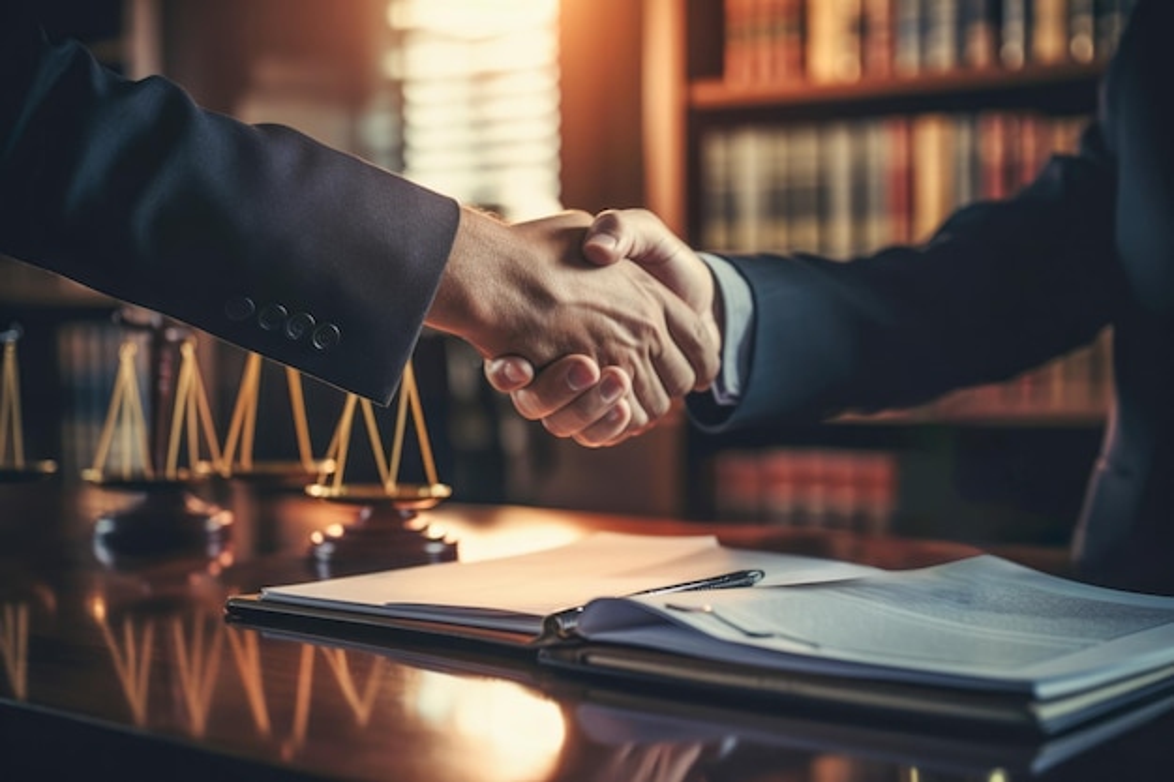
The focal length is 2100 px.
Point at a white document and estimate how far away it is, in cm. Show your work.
Location: (550, 578)
Edge pixels: (269, 601), (876, 572)
Apparent span = sqrt((876 - 269)^2 + (601 - 572)^2) = 608 px
Real span ≈ 29.0 cm
Depth = focal length * real span / apparent span = 2100 * 29.0 / 608 = 100.2 cm
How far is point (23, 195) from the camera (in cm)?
106.7
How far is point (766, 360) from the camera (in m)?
1.360
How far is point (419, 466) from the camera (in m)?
1.214
